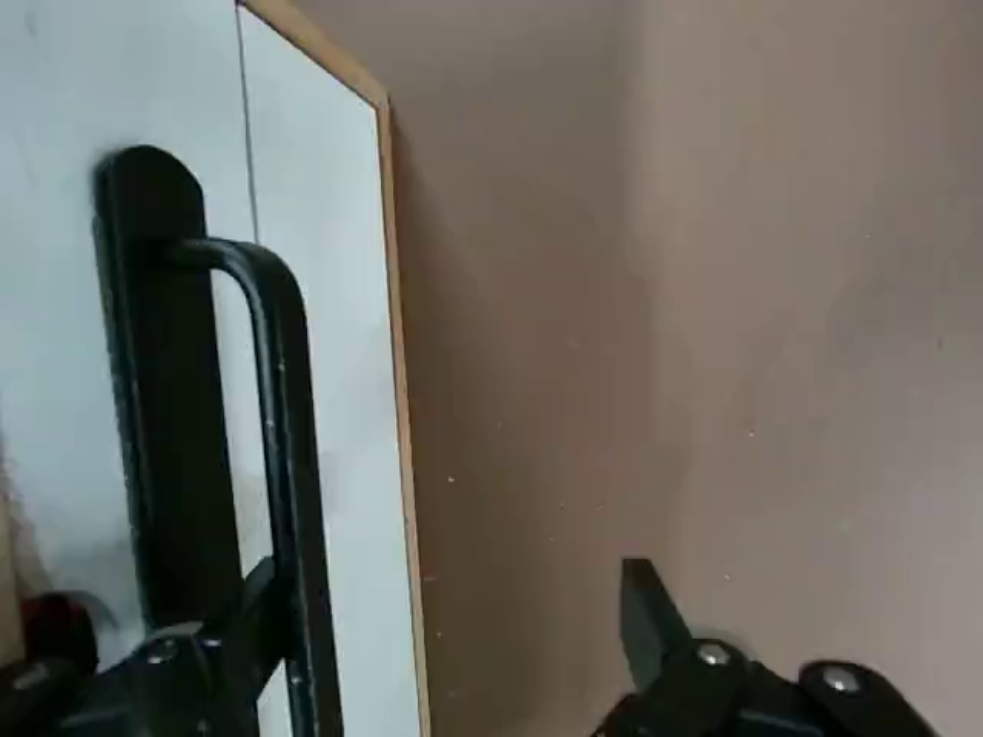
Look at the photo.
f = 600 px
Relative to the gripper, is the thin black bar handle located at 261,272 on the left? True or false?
true
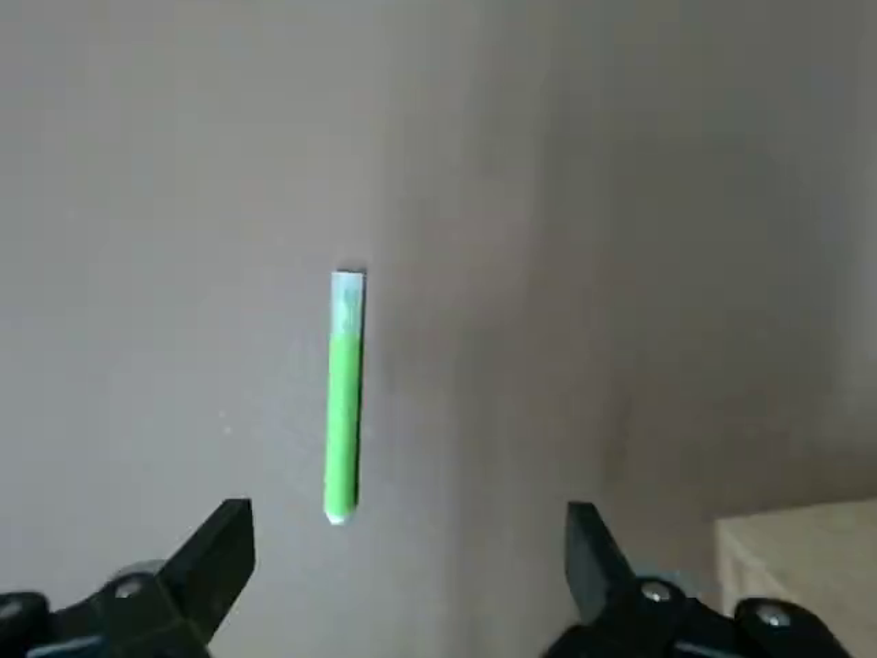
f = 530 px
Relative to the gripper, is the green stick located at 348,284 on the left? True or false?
true
